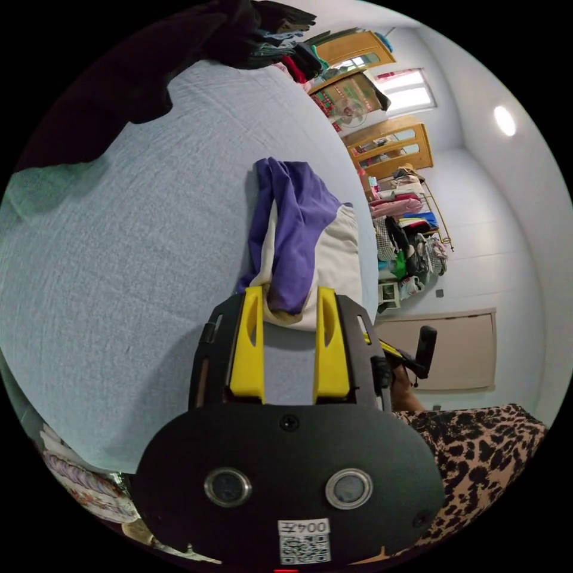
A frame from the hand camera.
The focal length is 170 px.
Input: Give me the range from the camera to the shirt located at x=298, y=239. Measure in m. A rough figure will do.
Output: 0.19 m
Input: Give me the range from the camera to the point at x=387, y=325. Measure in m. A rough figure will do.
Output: 2.15 m
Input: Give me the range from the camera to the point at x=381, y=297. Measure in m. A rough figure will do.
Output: 1.98 m
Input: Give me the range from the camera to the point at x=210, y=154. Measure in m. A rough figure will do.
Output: 0.15 m
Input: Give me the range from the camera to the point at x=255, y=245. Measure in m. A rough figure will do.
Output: 0.19 m
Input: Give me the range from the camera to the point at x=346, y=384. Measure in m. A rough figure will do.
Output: 0.06 m
